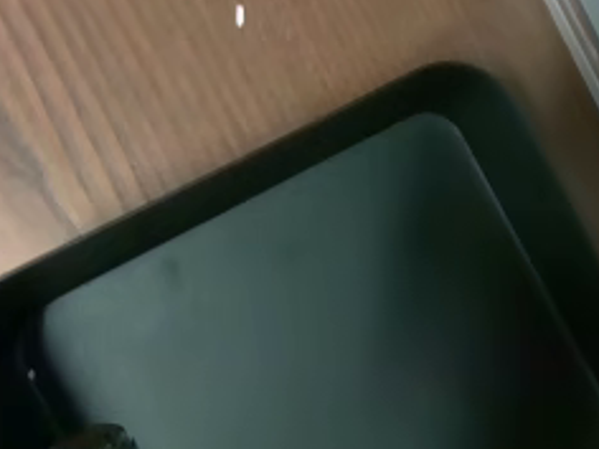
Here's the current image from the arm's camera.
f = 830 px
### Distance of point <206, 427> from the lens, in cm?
29.5

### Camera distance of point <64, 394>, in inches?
11.5

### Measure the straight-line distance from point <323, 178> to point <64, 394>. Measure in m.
0.109

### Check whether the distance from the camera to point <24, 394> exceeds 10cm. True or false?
True.

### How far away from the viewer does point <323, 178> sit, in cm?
30.2

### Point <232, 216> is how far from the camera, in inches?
11.8

